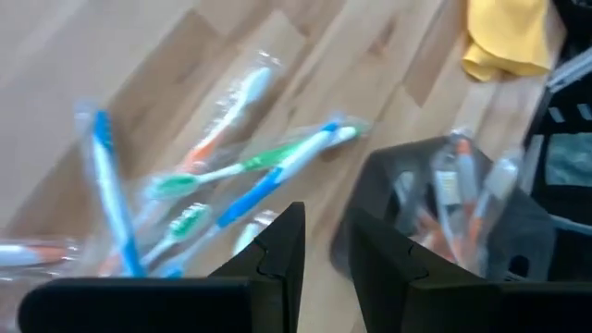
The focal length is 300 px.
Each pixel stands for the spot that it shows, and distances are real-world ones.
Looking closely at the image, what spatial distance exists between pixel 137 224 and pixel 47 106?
0.085 metres

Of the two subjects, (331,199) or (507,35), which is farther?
(507,35)

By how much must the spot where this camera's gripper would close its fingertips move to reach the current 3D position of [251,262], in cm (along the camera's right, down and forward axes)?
(-2.0, 0.1, -4.5)

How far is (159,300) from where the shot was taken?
0.114 ft

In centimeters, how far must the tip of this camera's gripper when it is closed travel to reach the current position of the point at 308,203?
14.7

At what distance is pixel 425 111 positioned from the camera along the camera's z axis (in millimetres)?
320

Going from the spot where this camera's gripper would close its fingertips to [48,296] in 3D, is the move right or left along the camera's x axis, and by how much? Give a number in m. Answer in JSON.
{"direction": "left", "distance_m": 0.039}

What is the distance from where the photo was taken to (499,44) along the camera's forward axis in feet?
1.129

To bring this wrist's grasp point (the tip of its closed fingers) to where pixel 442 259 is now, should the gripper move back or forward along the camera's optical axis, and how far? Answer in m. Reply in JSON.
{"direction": "back", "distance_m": 0.044}

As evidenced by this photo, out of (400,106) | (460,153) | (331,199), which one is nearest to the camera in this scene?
(460,153)

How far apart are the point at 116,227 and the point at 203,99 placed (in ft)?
0.330

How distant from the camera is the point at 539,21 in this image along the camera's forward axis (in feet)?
1.150

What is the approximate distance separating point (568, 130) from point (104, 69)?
78.7 centimetres

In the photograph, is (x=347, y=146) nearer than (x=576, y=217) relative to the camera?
Yes

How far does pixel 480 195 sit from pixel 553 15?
400mm

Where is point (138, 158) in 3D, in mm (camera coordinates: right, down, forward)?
(-104, -7, 195)

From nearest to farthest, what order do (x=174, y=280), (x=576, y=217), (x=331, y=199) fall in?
(x=174, y=280) → (x=331, y=199) → (x=576, y=217)

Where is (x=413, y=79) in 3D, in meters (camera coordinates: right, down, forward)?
(0.120, -0.094, 0.310)

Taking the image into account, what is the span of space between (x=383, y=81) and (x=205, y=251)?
22.1 cm

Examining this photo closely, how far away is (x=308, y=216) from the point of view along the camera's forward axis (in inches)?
10.11

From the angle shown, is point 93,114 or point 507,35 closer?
point 93,114

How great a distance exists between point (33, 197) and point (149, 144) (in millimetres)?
68

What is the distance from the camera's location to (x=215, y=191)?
0.210 meters

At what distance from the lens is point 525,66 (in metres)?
0.368

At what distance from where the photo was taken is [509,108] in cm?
39.6

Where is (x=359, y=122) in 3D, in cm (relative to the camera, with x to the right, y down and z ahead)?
(5.7, -4.3, 27.9)

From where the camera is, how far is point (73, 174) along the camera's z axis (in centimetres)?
17.9
